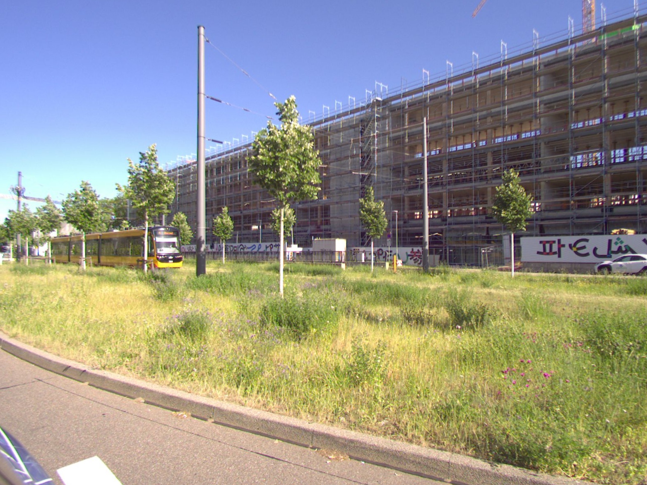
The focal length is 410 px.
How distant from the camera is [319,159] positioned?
1184 centimetres

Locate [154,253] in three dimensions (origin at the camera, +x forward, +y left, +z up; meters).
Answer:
(31.57, 12.69, -0.84)

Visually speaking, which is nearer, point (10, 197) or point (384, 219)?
point (384, 219)

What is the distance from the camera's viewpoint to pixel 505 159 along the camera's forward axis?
154ft

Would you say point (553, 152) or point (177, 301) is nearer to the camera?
point (177, 301)

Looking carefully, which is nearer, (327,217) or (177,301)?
(177,301)

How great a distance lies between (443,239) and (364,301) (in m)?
38.8

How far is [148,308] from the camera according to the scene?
8.55 m

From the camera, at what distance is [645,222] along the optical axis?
110 feet

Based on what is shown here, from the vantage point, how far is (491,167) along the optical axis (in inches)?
1655

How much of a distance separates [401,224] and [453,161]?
31.6 ft

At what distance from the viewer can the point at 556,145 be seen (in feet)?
133

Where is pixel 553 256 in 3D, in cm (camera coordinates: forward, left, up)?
(3243, -1844, -112)

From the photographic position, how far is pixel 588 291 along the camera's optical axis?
14.7m

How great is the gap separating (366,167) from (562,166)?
25000 millimetres

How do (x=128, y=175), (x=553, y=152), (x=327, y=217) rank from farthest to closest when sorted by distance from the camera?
1. (x=327, y=217)
2. (x=553, y=152)
3. (x=128, y=175)

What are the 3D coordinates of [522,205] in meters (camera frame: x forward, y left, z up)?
(21.55, -10.59, 1.93)

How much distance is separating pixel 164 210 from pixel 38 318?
11.6m

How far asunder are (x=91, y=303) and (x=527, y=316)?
971 cm

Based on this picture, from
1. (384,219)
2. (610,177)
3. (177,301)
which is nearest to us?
(177,301)

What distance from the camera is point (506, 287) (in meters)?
16.5

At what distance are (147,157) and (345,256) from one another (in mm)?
37234

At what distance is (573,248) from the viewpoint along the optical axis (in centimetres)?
3139
